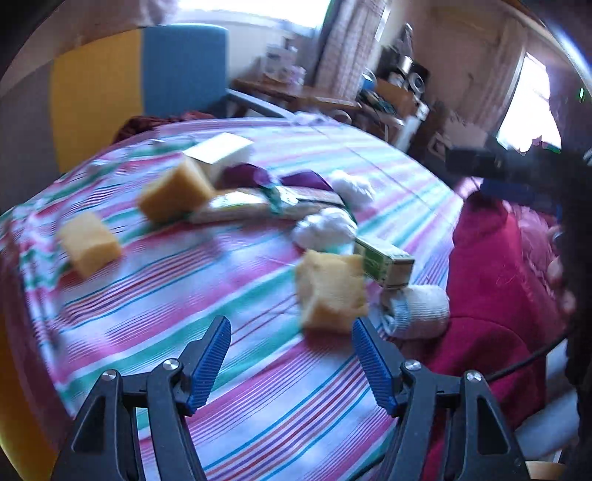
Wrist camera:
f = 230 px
<question>Please tell me the depth of the striped cloth at (291, 410) as seen from the camera. I need it in m. A rough figure will do. Leave out the unit.</question>
<answer>0.14</answer>
<question>Could you tell me the width of the yellow sponge at (329, 281) in m? A rough figure will do. Leave out the unit.</question>
<answer>0.06</answer>
<question>Depth reading at the small green carton at (387, 262) in m? A rough figure will do. Leave out the unit.</question>
<answer>0.19</answer>
